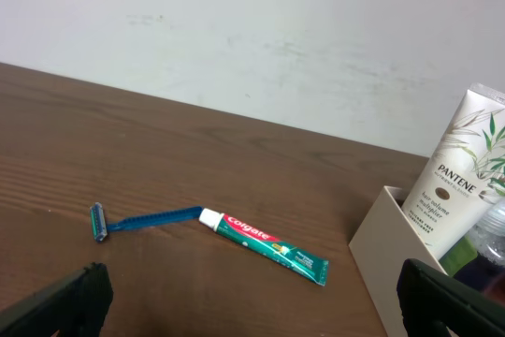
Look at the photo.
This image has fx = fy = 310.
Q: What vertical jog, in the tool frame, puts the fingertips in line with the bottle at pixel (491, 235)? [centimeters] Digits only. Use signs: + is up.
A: -9
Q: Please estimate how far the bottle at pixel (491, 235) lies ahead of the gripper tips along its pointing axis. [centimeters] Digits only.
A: 14
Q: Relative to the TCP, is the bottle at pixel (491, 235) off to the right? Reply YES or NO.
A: YES
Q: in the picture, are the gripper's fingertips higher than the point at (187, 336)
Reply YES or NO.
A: YES
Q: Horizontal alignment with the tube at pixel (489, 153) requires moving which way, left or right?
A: right
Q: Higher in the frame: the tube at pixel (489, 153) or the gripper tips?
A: the tube at pixel (489, 153)
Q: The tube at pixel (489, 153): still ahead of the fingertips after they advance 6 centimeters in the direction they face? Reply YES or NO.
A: YES
